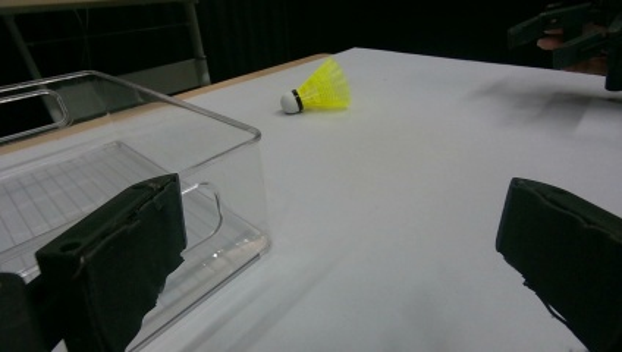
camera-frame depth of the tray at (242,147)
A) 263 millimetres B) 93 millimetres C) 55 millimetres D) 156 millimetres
D) 156 millimetres
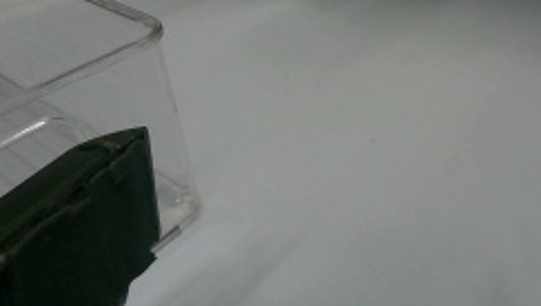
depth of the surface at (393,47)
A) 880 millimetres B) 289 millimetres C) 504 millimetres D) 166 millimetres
B) 289 millimetres
